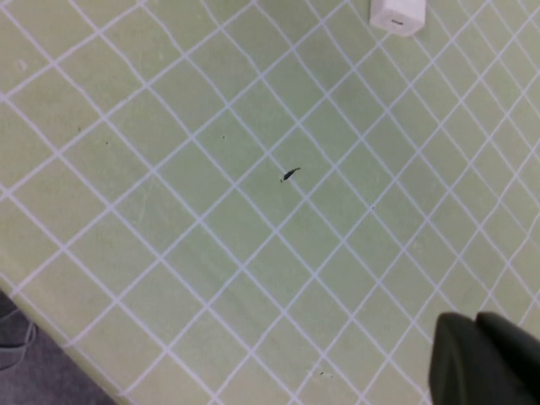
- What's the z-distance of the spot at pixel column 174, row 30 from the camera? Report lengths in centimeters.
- Maybe 39.2 cm.
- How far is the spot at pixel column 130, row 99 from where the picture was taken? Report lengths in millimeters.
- Roughly 370 mm.
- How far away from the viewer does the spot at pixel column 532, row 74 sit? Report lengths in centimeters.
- Close to 58.1 cm.
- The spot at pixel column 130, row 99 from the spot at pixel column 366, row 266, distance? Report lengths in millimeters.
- My estimate is 235 mm.
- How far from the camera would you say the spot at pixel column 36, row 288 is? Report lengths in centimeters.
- Roughly 33.0 cm.
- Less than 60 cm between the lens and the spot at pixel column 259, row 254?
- Yep
